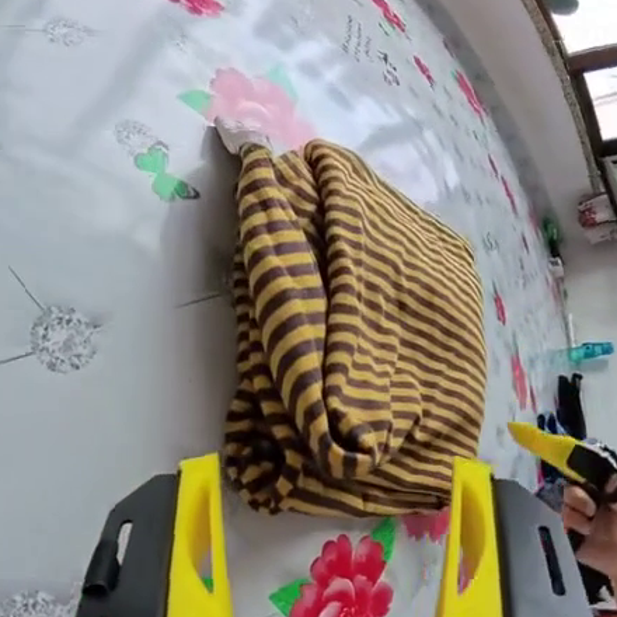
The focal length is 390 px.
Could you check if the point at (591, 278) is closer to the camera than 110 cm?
no
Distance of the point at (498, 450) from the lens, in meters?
0.585 m
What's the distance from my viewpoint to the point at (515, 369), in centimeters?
78.4 cm
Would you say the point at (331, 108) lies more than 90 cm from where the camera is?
no
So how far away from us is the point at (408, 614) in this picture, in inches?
10.9 in
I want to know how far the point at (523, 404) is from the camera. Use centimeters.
79.2 cm
